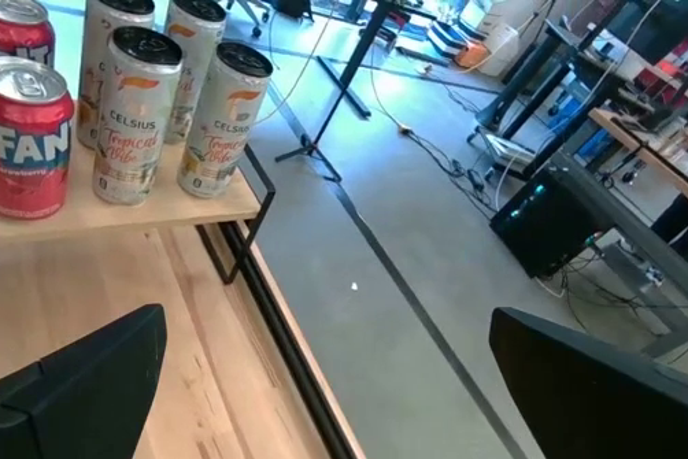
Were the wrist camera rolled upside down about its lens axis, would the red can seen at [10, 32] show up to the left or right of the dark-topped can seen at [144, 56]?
right
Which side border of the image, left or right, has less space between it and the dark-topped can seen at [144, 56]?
left
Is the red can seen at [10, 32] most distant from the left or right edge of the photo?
right
